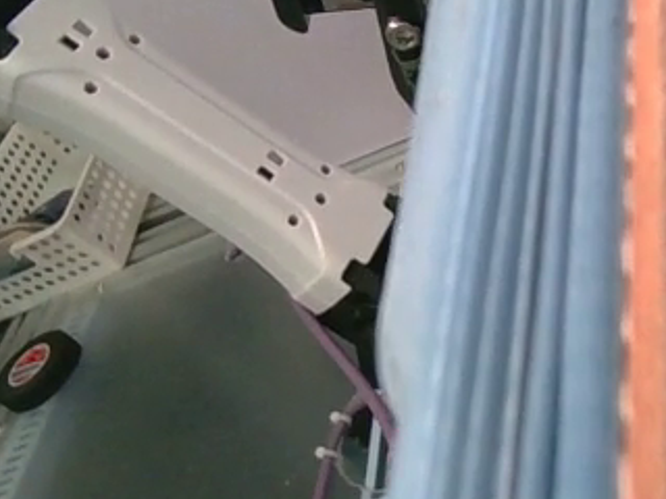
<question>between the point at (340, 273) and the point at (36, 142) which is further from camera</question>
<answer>point at (36, 142)</answer>
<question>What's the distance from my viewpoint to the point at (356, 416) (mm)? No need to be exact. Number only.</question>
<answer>622</answer>
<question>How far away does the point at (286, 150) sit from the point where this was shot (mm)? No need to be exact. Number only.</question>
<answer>470</answer>
